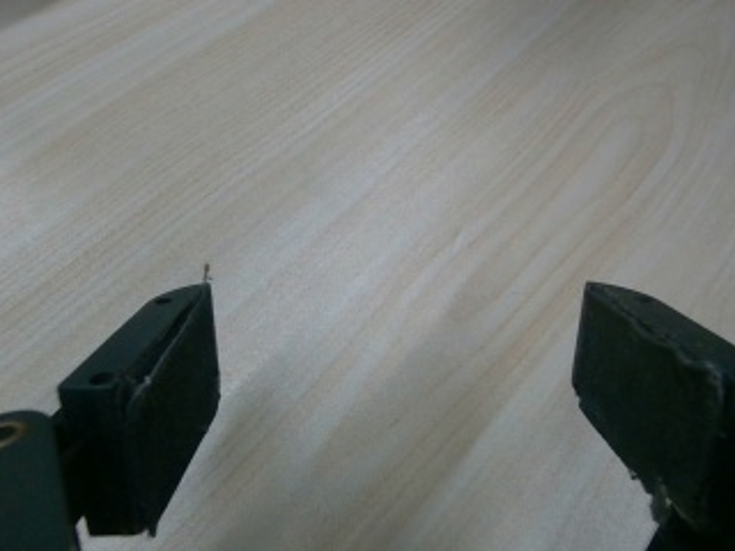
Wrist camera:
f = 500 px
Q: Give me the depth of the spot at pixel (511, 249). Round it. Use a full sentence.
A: The camera's distance to the spot at pixel (511, 249) comes out to 15 cm.
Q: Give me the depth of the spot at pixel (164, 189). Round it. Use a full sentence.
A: The camera's distance to the spot at pixel (164, 189) comes out to 14 cm.
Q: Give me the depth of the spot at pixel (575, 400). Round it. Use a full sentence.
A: The camera's distance to the spot at pixel (575, 400) comes out to 13 cm.
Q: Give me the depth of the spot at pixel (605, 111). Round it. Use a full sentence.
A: The camera's distance to the spot at pixel (605, 111) comes out to 17 cm.
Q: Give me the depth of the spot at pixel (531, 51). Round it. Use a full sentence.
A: The camera's distance to the spot at pixel (531, 51) comes out to 18 cm.
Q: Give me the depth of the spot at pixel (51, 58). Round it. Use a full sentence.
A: The camera's distance to the spot at pixel (51, 58) comes out to 16 cm.
